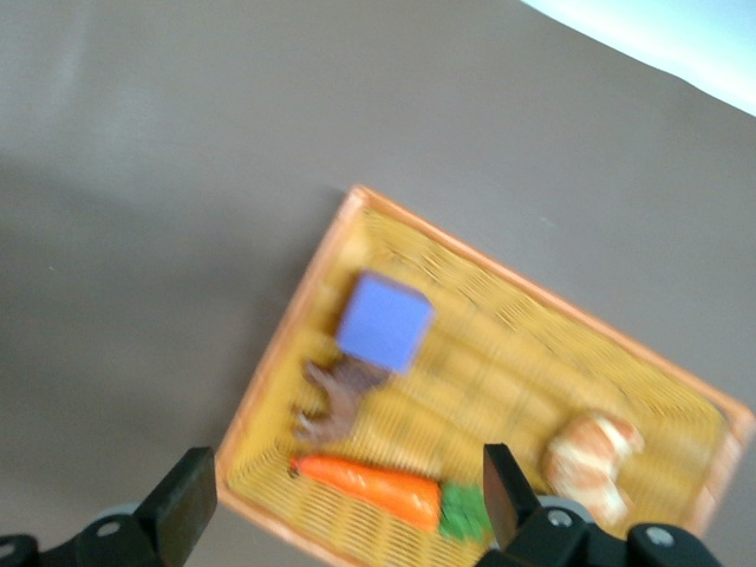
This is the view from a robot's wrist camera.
Robot, is the croissant at (591,461) under 10 cm from your finger tips?
Answer:
No.
